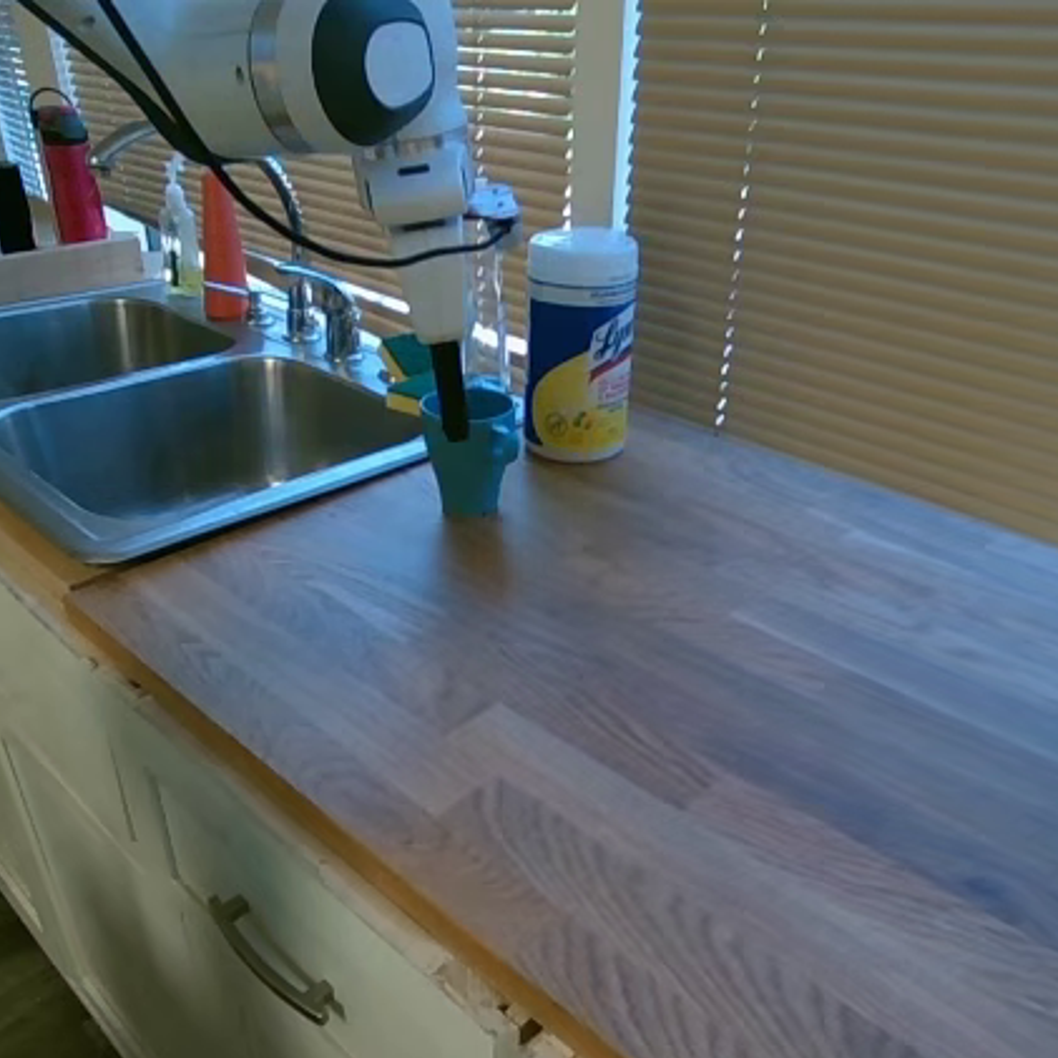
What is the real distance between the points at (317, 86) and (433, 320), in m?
0.161
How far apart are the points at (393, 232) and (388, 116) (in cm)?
7.9
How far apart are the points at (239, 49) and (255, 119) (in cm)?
3.8
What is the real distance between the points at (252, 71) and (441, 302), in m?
0.176
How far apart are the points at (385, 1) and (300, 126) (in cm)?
8.5
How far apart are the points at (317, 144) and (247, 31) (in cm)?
6.9
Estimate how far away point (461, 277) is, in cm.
66.3
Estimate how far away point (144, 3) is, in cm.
57.4
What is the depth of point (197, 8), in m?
0.596
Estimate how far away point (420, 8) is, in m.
0.599
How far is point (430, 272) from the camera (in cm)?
66.0
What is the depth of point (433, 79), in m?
0.621
